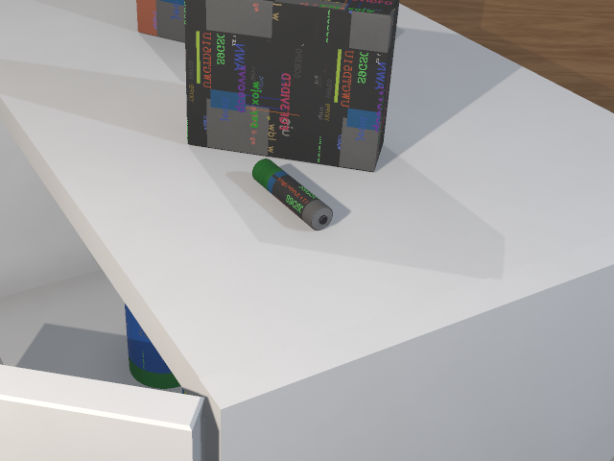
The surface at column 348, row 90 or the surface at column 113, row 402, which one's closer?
surface at column 113, row 402
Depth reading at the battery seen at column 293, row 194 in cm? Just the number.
34.3
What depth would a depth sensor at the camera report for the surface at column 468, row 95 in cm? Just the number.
45.5
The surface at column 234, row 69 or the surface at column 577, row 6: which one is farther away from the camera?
surface at column 577, row 6
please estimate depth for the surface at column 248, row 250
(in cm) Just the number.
32.5
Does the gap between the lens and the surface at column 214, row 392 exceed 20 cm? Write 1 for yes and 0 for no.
1
